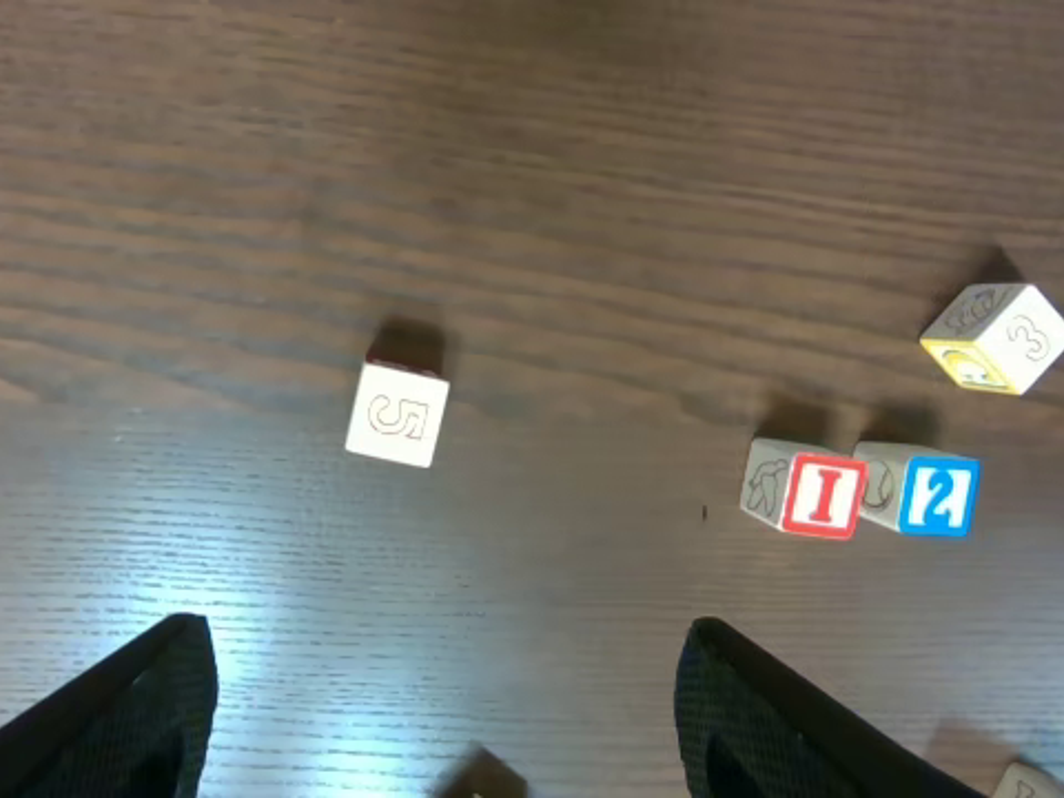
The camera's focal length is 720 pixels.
How wide is the plain white block at pixel (x=402, y=397), so I know how far to open the claw in inches?
1.1 inches
